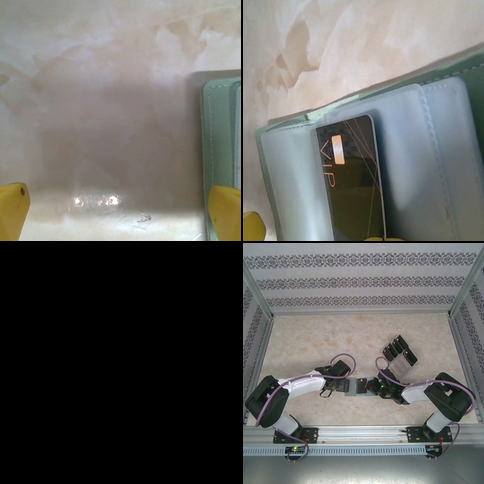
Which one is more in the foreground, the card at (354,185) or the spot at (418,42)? the spot at (418,42)
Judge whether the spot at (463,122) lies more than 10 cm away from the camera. no
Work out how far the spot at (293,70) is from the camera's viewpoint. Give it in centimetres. 15.1 cm
